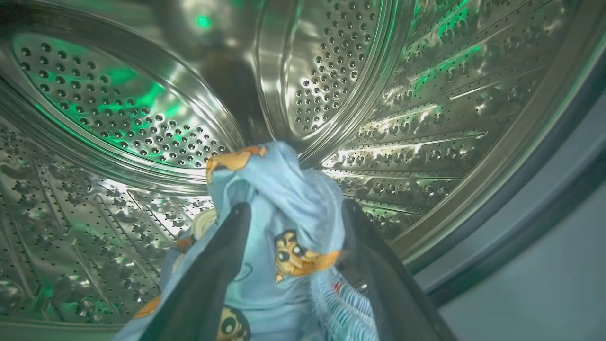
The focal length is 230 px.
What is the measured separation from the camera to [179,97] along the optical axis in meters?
0.30

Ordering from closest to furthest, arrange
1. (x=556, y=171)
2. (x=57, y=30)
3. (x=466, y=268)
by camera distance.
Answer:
1. (x=556, y=171)
2. (x=466, y=268)
3. (x=57, y=30)

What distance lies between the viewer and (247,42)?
0.916ft

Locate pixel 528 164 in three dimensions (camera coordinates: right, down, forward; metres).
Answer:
(0.105, -0.009, 0.104)

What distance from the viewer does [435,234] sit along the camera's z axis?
0.455 feet

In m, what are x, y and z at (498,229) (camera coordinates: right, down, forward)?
(0.097, 0.023, 0.112)

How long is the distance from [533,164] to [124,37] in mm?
383

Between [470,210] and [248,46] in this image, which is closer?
[470,210]

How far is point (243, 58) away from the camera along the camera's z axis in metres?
0.29

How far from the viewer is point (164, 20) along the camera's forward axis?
25.1 cm

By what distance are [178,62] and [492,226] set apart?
13.72 inches

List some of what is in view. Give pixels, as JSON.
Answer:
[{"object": "clothes", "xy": [284, 279]}]

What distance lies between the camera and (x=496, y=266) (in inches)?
4.29

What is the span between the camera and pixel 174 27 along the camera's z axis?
0.844 feet

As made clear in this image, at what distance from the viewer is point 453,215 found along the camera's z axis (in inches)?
5.28

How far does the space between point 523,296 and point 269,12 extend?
33.2 centimetres

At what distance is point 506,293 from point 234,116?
32.7 centimetres

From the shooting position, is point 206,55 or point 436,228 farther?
point 206,55
